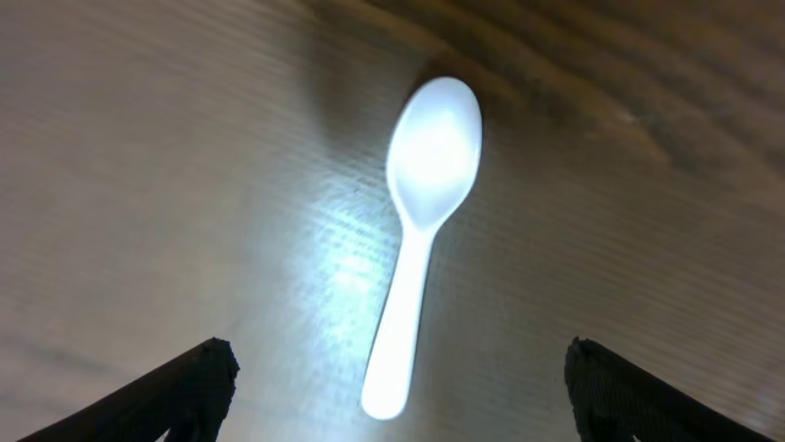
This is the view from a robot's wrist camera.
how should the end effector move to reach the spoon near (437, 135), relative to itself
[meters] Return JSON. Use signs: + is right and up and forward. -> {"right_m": 0.016, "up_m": 0.037, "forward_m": 0.071}
